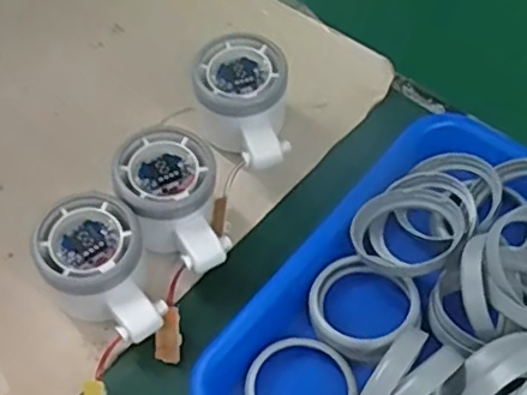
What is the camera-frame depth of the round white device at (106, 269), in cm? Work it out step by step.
Opposite edges: (82, 195), (130, 344)
True size across the view ≈ 8.5 cm
Apparent size = √((130 - 82)² + (344 - 195)²) = 157 px
Focal length ≈ 670 px
Distance from the camera = focal length · true size / apparent size = 670 · 8.5 / 157 = 36.3 cm
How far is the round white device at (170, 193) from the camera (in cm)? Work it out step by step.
Opposite edges: (189, 132), (190, 271)
True size across the view ≈ 7.9 cm
Apparent size = √((190 - 189)² + (271 - 132)²) = 139 px
Distance from the camera = focal length · true size / apparent size = 670 · 7.9 / 139 = 38.1 cm
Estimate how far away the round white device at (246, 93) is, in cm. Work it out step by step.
Opposite edges: (247, 33), (247, 168)
True size across the view ≈ 8.5 cm
Apparent size = 168 - 33 = 135 px
Distance from the camera = focal length · true size / apparent size = 670 · 8.5 / 135 = 42.2 cm
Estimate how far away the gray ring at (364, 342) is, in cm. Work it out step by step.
Opposite edges: (307, 308), (421, 308)
True size across the view ≈ 6.1 cm
Apparent size = 421 - 307 = 114 px
Distance from the camera = focal length · true size / apparent size = 670 · 6.1 / 114 = 35.9 cm
